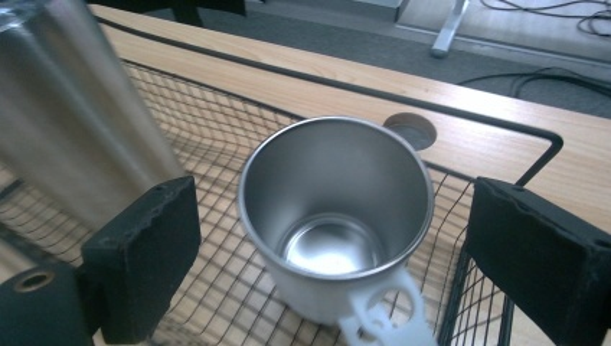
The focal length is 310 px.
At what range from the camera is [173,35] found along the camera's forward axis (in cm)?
42.9

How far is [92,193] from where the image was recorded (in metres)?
0.20

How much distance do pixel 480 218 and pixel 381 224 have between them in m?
0.11

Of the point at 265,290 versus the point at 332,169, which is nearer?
the point at 332,169

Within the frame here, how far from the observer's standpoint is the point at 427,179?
0.14m

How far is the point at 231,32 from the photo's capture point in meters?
1.66

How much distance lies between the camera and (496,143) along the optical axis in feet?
0.93

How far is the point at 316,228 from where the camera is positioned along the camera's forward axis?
0.721 feet

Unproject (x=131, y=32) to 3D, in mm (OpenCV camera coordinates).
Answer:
(-236, -191, 423)

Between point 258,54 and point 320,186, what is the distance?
0.841 ft

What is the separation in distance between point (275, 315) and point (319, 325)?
2.9 centimetres

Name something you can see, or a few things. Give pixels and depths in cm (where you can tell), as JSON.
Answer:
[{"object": "steel mug", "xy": [337, 209], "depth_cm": 21.3}, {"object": "white handle", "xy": [382, 317]}]

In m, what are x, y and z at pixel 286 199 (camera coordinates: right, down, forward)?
(-0.012, 0.017, 0.195)

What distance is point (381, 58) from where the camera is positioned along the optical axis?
1.44 meters

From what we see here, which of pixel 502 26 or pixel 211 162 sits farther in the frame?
pixel 502 26

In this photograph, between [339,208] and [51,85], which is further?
[339,208]

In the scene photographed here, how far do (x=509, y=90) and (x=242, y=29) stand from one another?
1305 millimetres

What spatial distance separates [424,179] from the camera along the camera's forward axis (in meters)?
0.14
